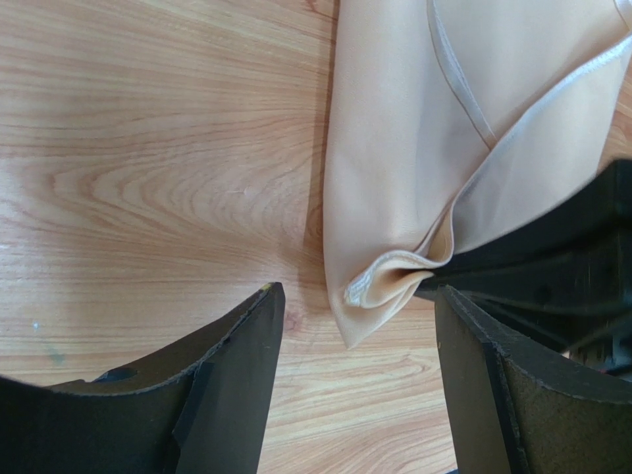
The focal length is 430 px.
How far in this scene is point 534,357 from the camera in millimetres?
80

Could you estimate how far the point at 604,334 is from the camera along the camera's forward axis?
0.14 meters

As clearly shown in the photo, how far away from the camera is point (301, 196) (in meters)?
0.20

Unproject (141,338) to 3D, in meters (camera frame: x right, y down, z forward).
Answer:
(-0.067, 0.039, 0.173)

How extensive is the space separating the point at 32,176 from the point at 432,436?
253 millimetres

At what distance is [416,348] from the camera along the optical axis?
246 millimetres

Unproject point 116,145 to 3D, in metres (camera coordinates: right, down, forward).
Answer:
(-0.069, -0.032, 0.158)

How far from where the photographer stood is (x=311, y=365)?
0.21m

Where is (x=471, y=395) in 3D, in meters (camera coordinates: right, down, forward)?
(0.037, 0.038, 0.098)

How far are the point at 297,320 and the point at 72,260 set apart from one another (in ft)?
0.31

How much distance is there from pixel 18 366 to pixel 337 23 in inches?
7.13

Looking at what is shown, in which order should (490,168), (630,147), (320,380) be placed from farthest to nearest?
(630,147) > (490,168) > (320,380)

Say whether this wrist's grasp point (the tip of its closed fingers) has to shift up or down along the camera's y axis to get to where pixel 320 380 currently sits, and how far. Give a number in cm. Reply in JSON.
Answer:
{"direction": "down", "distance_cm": 5.2}

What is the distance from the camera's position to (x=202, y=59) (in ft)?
0.55

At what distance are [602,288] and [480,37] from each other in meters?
0.17

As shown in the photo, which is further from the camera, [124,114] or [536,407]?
[124,114]

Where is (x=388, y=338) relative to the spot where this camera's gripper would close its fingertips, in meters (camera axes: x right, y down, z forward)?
(0.025, 0.036, 0.086)

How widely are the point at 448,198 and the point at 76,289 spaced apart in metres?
0.18

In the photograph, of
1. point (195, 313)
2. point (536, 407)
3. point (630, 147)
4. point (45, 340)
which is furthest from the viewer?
point (630, 147)

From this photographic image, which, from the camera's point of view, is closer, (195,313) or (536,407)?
(536,407)

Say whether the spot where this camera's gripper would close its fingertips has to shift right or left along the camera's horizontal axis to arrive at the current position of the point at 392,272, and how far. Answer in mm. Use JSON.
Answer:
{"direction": "right", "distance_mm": 20}

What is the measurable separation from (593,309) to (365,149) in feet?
0.38

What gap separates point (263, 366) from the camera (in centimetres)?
12.0

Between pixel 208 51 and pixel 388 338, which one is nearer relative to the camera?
pixel 208 51

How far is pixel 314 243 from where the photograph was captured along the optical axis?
0.20m

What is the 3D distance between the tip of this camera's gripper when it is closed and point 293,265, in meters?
0.06

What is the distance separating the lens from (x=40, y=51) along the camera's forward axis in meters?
0.14
